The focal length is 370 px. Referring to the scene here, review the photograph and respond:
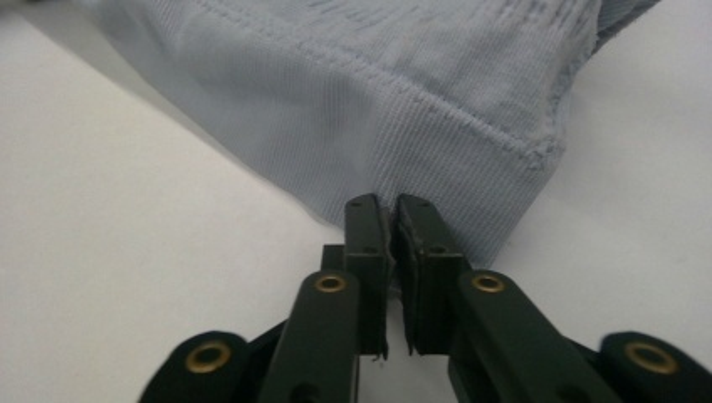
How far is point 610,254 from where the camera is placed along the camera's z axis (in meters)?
0.119

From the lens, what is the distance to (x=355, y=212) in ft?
0.309

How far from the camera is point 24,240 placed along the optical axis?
0.132 meters

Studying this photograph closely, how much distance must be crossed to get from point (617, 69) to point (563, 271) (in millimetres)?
108

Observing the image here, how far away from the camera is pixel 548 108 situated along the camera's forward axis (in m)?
0.094

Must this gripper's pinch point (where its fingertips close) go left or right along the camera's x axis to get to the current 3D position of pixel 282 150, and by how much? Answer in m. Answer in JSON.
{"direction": "left", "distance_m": 0.035}

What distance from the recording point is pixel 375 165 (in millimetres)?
103

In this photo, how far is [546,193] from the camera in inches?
5.19

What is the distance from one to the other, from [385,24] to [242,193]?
78 millimetres

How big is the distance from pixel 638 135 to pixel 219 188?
167 mm

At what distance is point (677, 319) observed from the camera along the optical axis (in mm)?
107

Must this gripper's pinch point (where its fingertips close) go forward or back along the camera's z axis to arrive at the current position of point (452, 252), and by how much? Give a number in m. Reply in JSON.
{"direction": "back", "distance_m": 0.037}

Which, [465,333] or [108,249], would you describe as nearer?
[465,333]

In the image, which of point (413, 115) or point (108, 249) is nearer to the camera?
point (413, 115)

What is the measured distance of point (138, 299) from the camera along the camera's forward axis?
11.8 centimetres

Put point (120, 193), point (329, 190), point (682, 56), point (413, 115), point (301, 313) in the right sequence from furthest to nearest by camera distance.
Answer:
point (682, 56)
point (120, 193)
point (329, 190)
point (413, 115)
point (301, 313)

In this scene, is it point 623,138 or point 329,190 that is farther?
point 623,138

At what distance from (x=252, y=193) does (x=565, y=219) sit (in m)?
0.112

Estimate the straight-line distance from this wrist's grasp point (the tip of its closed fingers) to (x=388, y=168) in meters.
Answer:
0.020

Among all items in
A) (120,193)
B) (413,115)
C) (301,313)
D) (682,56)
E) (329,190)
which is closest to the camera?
(301,313)

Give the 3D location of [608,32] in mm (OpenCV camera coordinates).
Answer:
(80, -53, 115)

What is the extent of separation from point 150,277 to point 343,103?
87 mm

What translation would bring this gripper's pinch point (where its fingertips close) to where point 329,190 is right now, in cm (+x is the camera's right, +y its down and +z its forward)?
(-1.7, -1.0, 0.8)

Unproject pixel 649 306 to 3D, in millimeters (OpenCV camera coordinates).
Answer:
(88, 32, 109)

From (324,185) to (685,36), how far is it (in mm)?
191

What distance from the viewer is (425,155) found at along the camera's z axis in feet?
0.316

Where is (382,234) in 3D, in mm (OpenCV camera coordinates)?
(6, 8, 84)
